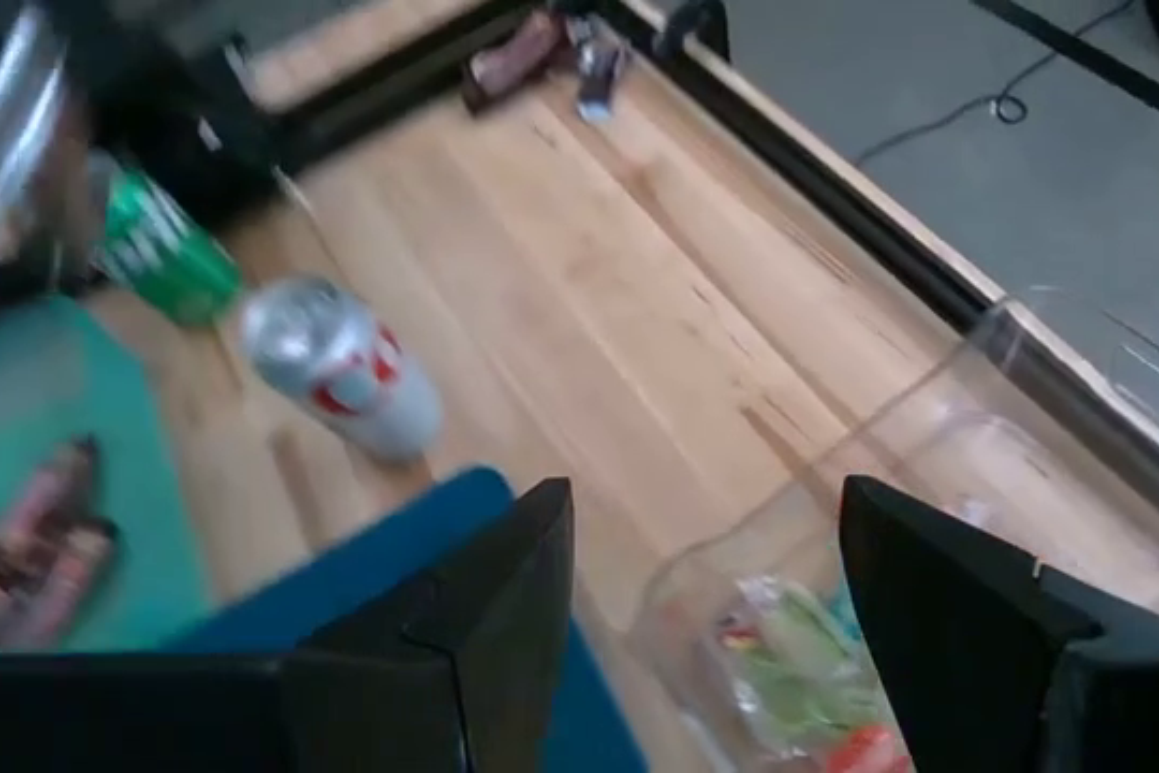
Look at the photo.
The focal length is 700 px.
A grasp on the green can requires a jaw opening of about 6.5 cm.
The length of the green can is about 10.4 cm.
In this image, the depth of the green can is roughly 46.2 cm.
